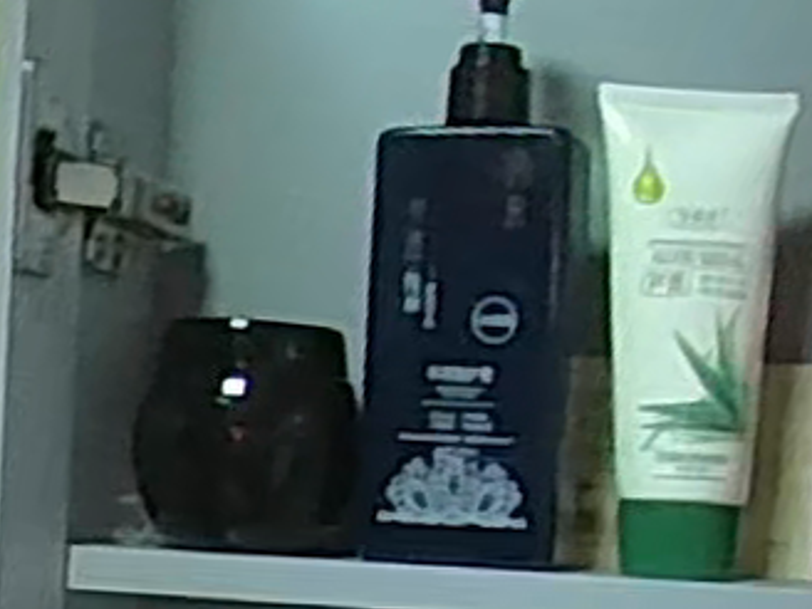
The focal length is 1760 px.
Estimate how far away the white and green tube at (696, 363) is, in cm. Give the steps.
Edge pixels: (699, 91), (669, 580)
Physical span ≈ 14.9 cm
Span in the image = √((699 − 669)² + (580 − 91)²) = 490 px
Depth = focal length × physical span ÷ span in the image = 1760 × 14.9 ÷ 490 = 53.5 cm
